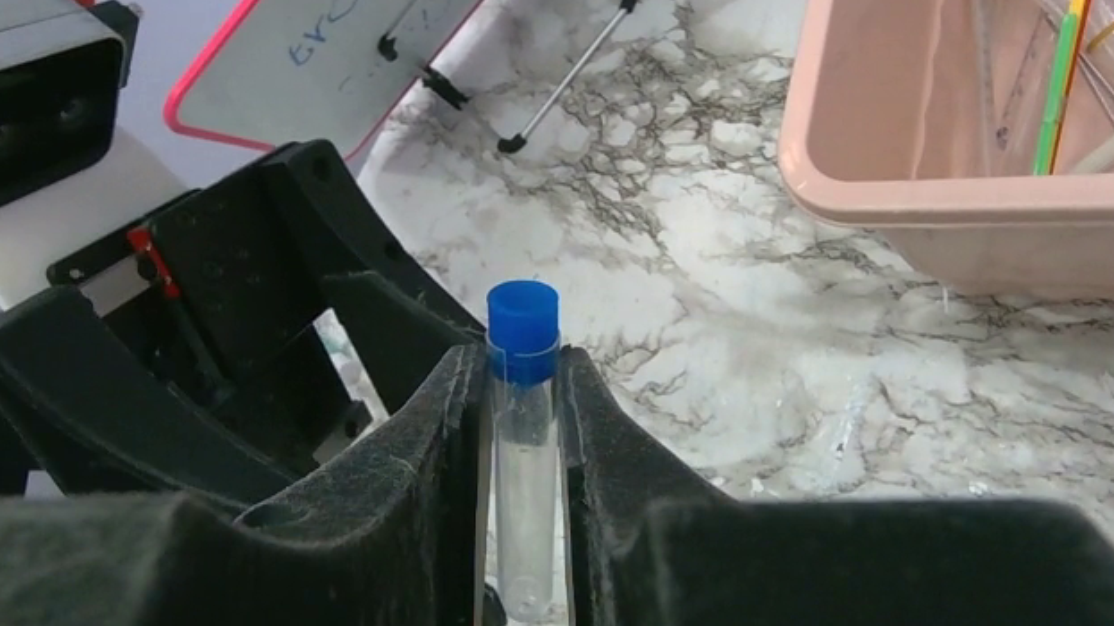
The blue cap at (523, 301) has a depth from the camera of 0.14 metres.
